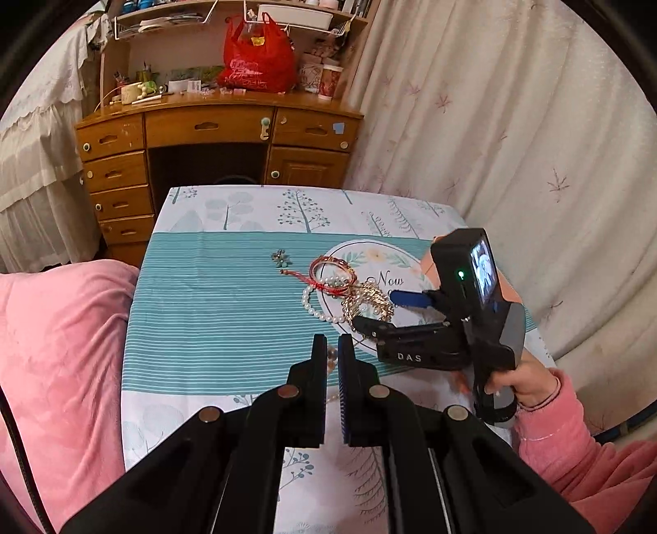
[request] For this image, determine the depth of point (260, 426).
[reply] I'd estimate 61 millimetres.
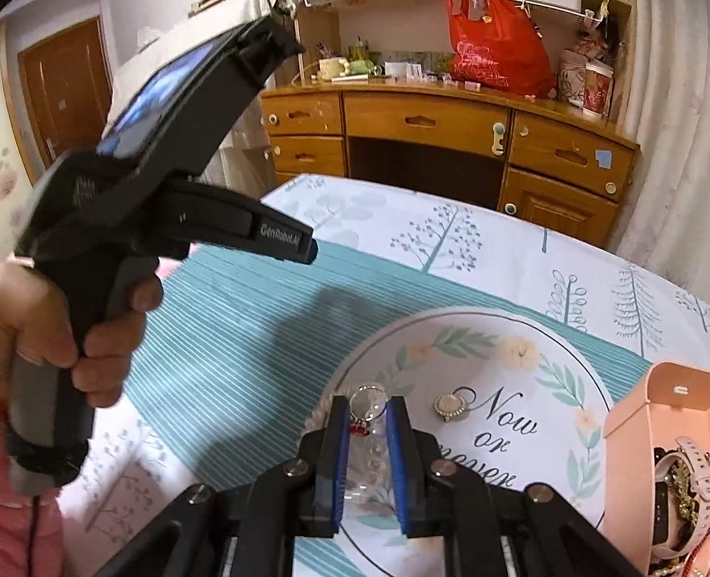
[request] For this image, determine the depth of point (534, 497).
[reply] I'd estimate 55 millimetres.
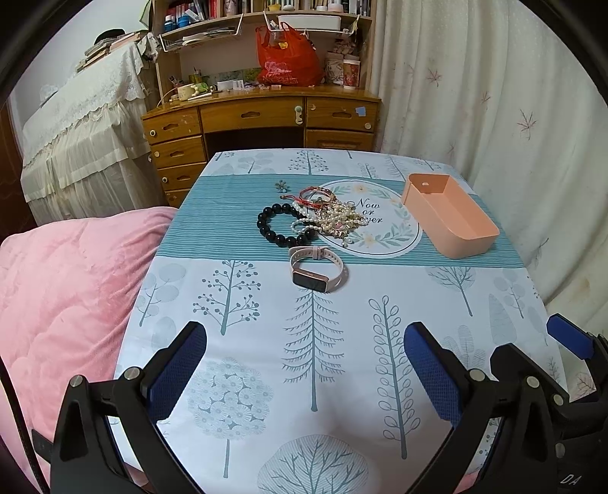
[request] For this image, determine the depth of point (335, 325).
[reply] I'd estimate 248 millimetres.
